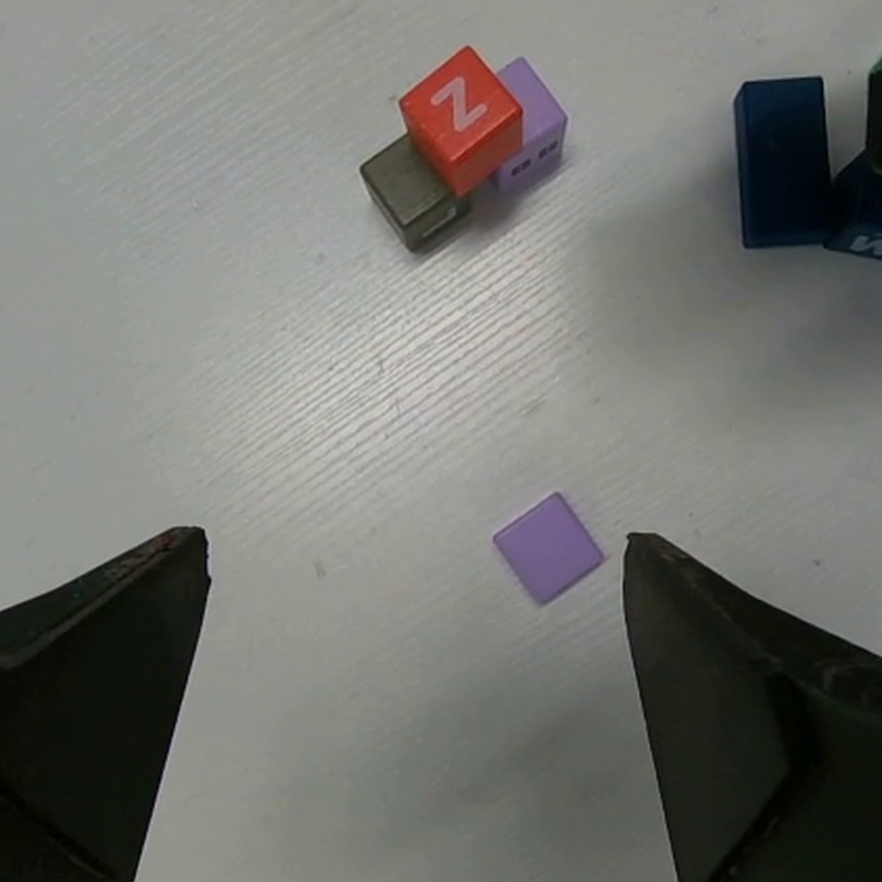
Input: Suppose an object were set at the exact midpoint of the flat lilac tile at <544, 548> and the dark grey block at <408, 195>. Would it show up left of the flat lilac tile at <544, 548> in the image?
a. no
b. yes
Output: b
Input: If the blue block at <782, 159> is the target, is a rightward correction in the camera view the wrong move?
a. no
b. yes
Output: a
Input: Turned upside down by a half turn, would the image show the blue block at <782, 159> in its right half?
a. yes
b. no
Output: b
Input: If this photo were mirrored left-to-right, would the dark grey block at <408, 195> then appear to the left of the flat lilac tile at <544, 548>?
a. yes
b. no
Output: b
